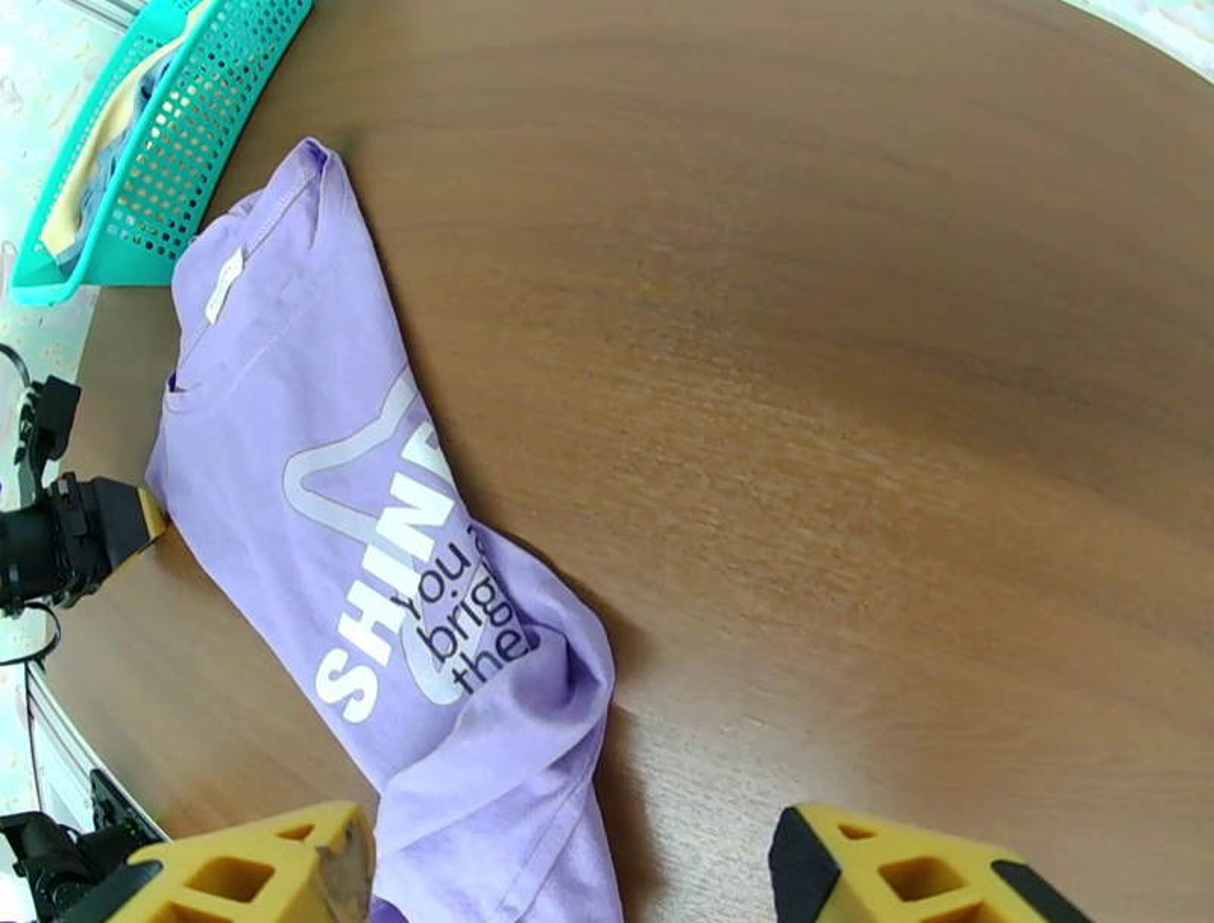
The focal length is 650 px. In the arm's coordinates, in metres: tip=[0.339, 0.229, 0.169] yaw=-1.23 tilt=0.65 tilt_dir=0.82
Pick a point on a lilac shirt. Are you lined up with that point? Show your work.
Lilac shirt: at (380, 563)
Going straight down, the gripper lands at: (736, 666)
Error right in the picture ≈ -0.156 m
Error up in the picture ≈ 0.039 m
Picture right, in the arm's axes = (cos(yaw), sin(yaw)) = (cos(-1.23), sin(-1.23)) = (0.334, -0.942)
Picture up, in the arm's axes = (-sin(yaw), cos(yaw)) = (0.942, 0.334)
Move = error right × picture right + error up × picture up = -0.156 × (0.334, -0.942) + 0.039 × (0.942, 0.334) = (-0.015, 0.160) m
Target = tip + move = (0.339, 0.229) + (-0.015, 0.160) = (0.324, 0.389) m
Length of the move = √((-0.015)² + 0.160²) = 0.161 m
Lined up (within 0.02 m)? 0.161 ≥ 0.02, so no
